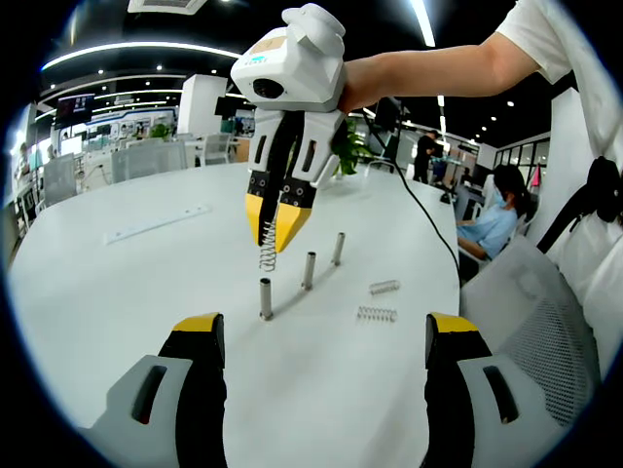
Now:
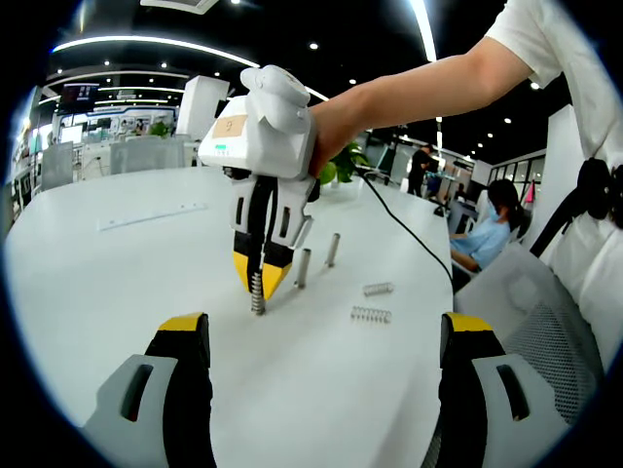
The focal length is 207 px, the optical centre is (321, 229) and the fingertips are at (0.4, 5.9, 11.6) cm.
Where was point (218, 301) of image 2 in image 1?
[228, 309]
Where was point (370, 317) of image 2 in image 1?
[376, 316]
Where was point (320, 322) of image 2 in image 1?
[327, 323]
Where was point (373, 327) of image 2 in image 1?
[379, 326]
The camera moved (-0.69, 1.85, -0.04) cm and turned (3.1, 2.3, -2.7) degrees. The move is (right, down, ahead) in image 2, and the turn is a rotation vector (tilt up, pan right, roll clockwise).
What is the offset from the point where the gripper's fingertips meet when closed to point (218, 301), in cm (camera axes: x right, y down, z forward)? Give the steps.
In image 1: (228, 309)
Lens distortion: large, but it mostly cancels out here
With the camera's turn undone = (228, 309) rotated by (-3.1, -2.3, 2.7) degrees = (211, 319)
Disparity in y = 319 - 301 = 18 px
Pixels from centre = 319 - 229 = 90 px
Depth = (focal length * move down - pixels from centre * move ahead) / disparity = (207 * 1.85 - 90 * (-0.04)) / 18 = (382.95 - (-3.6)) / 18 = 386.55 / 18 = 21.5 cm
Right of the camera: about -12.3 cm
Down from the camera: about 8.7 cm
Offset = (right, down, depth) - fingertips = (-12.3, 8.7, 21.5) - (0.4, 5.9, 11.6) = (-12.7, 2.8, 9.9) cm
If I closed now, would that point be between the fingertips? no
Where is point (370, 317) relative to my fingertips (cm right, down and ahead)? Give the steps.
In image 1: (376, 316)
Lens distortion: too large to triangulate
Depth: about 25.0 cm
Right of the camera: about 6.5 cm
Down from the camera: about 11.6 cm
Offset = (right, down, depth) - fingertips = (6.5, 11.6, 25.0) - (0.4, 5.9, 11.6) = (6.1, 5.7, 13.4) cm
If I closed now, would that point be between the fingertips? no
